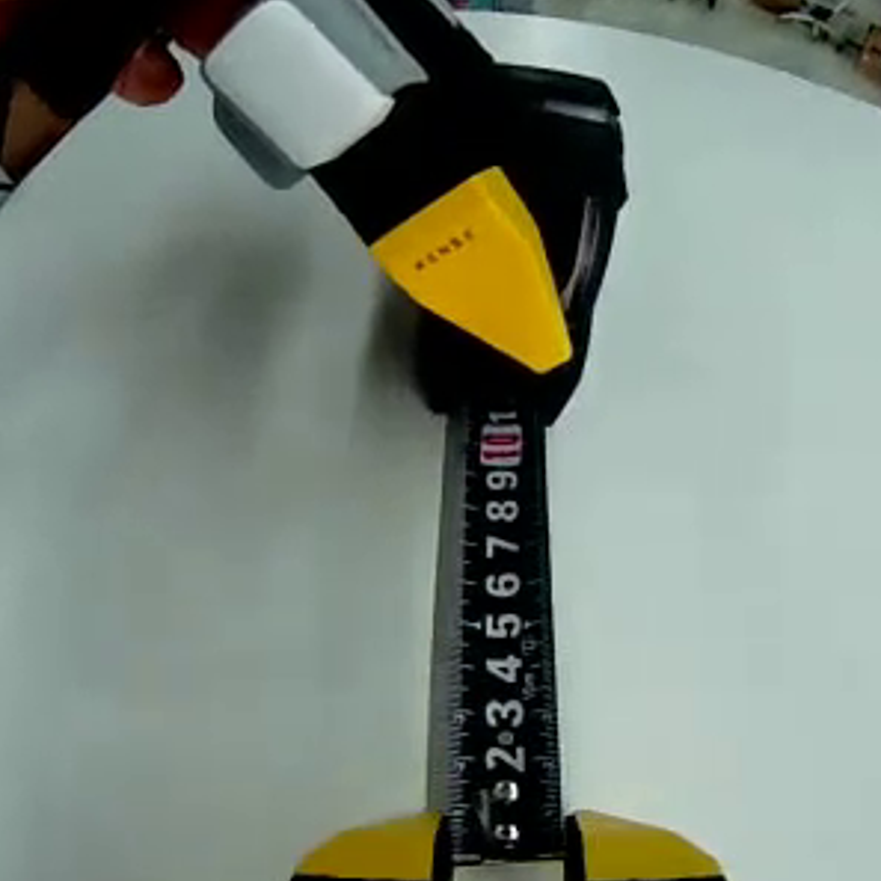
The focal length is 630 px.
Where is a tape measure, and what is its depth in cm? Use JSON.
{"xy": [493, 573], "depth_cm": 14.6}
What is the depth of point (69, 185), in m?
0.23
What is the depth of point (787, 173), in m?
0.30
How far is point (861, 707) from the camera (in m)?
0.15
